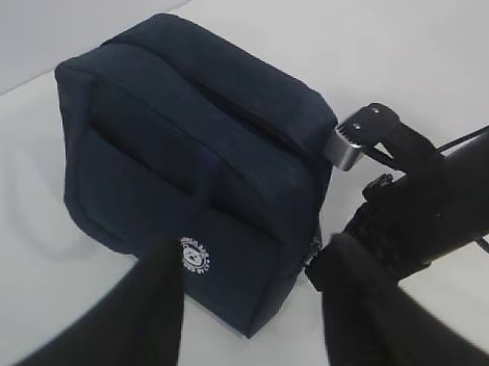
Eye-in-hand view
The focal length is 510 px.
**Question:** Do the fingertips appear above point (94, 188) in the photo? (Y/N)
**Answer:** N

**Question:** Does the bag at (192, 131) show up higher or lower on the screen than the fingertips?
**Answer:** higher

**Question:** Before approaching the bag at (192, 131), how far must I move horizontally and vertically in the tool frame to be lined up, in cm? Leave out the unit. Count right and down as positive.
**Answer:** [-3.7, 3.9]

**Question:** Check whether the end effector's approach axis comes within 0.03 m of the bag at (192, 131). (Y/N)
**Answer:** N

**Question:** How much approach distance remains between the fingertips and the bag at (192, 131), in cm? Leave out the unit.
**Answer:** 20.7

